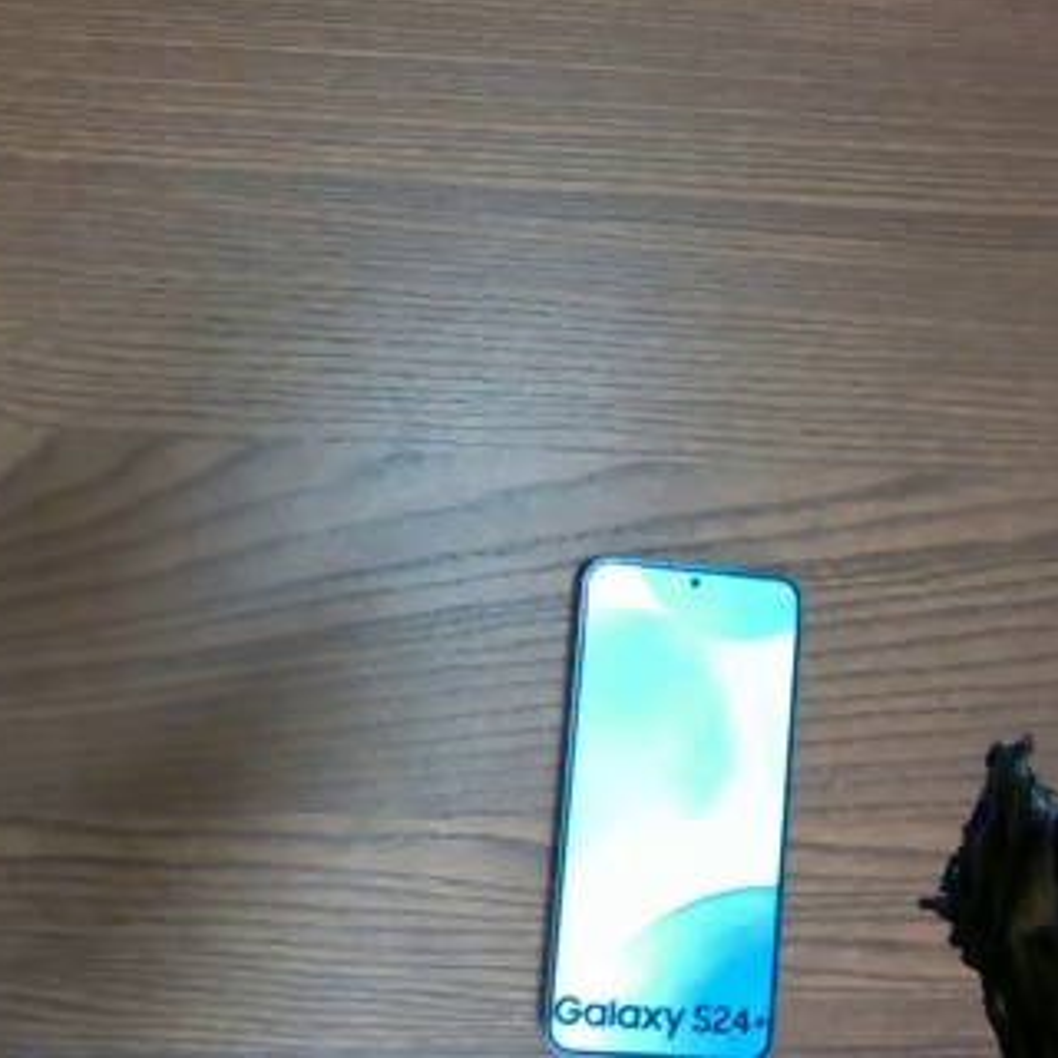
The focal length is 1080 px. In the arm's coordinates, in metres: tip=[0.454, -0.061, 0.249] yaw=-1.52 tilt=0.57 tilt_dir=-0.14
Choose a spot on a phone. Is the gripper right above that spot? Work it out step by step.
Phone: at (682, 705)
Spot straight below the gripper: (278, 651)
Gap right in the image ~ 0.131 m
Gap up in the image ~ -0.018 m
Image right, in the arm's axes = (cos(yaw), sin(yaw)) = (cos(-1.52), sin(-1.52)) = (0.051, -0.999)
Image up, in the arm's axes = (-sin(yaw), cos(yaw)) = (0.999, 0.051)
Move = gap right * image right + gap up * image up = 0.131 * (0.051, -0.999) + (-0.018) * (0.999, 0.051) = (-0.011, -0.132) m
Target = tip + move = (0.454, -0.061) + (-0.011, -0.132) = (0.443, -0.193) m
Distance to move = sqrt((-0.011)**2 + (-0.132)**2) = 0.132 m
Lined up (within 0.02 m)? 0.132 >= 0.02, so no
